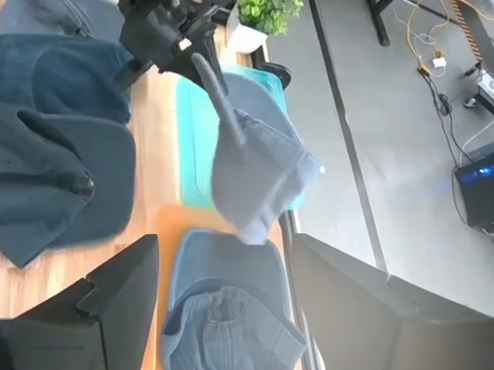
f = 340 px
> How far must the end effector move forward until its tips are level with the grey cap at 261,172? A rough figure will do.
8 inches
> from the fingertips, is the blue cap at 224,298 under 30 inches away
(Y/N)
Y
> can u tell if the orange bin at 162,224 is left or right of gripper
Left
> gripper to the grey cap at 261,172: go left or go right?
Right
